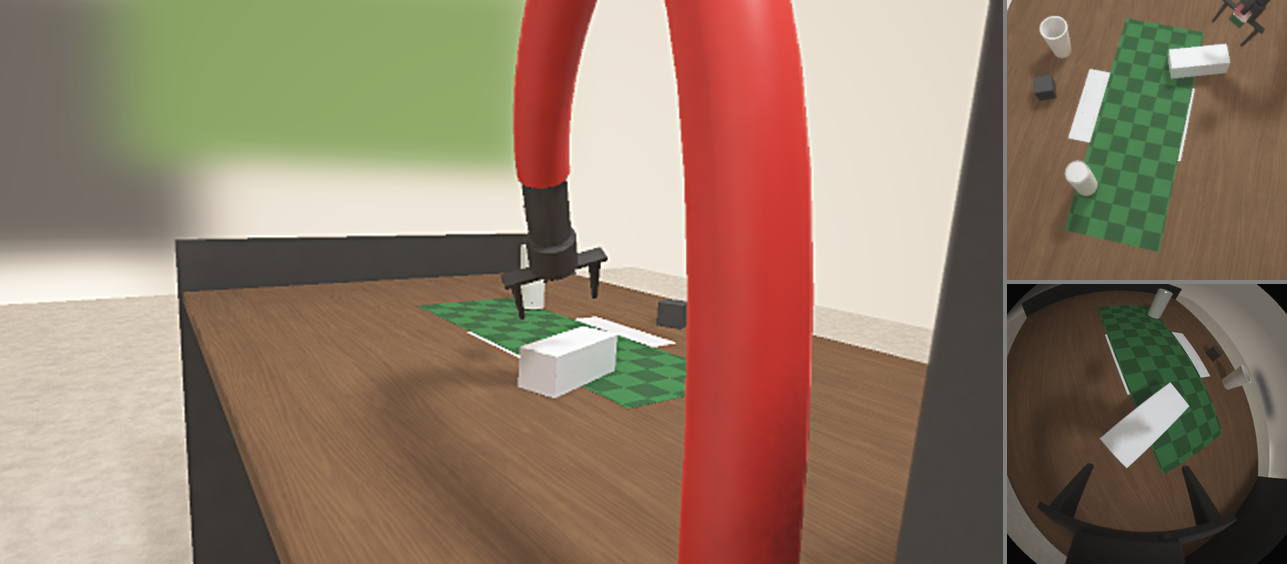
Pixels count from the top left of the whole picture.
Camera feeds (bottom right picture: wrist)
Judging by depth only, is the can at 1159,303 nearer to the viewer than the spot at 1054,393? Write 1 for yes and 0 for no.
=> 0
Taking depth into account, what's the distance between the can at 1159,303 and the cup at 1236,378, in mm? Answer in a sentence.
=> The actual distance between the can at 1159,303 and the cup at 1236,378 is close to 378 millimeters.
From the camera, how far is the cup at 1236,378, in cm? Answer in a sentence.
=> The estimated depth of the cup at 1236,378 from the camera is 27.1 centimeters.
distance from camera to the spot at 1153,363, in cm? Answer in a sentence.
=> The spot at 1153,363 is at a depth of 25.3 centimeters.
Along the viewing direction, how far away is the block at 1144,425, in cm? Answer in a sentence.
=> The block at 1144,425 lies at roughly 16.6 centimeters from the camera.
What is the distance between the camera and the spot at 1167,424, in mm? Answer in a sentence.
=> Measured from the camera, the spot at 1167,424 is 177 millimeters away.
